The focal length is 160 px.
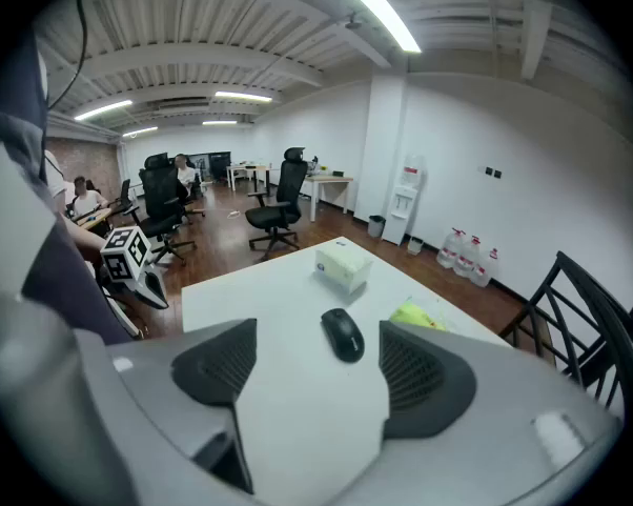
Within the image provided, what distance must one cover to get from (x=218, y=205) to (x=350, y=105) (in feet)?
11.711

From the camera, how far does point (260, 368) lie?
24.1 cm

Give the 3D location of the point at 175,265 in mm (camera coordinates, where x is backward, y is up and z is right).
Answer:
(-1498, -166, -1653)

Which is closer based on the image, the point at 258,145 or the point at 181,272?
the point at 181,272

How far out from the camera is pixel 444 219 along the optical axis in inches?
73.57

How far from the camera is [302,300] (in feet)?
1.266

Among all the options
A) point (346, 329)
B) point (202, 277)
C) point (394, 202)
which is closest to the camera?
point (346, 329)

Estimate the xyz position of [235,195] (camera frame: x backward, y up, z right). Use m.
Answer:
(-4.155, 1.668, -2.377)

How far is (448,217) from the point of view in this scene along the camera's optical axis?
1.819 metres

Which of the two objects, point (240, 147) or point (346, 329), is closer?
point (346, 329)

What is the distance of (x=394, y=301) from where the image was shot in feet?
1.302

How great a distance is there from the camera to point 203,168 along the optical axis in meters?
5.026

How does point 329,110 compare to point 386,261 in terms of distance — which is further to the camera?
point 329,110

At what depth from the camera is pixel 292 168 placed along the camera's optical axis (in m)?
1.649

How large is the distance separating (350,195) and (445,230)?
1.840 m

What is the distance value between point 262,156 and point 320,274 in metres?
5.932

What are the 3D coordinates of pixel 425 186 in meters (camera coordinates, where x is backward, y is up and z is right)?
(-1.911, 0.939, 1.569)

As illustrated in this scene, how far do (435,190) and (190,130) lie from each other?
7.300m

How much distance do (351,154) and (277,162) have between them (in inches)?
107.65

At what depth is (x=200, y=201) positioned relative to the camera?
362.1 centimetres

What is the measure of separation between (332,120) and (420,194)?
2250mm

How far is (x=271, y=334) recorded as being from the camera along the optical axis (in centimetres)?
30.3

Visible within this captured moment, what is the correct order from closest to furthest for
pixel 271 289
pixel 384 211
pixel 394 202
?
1. pixel 271 289
2. pixel 394 202
3. pixel 384 211
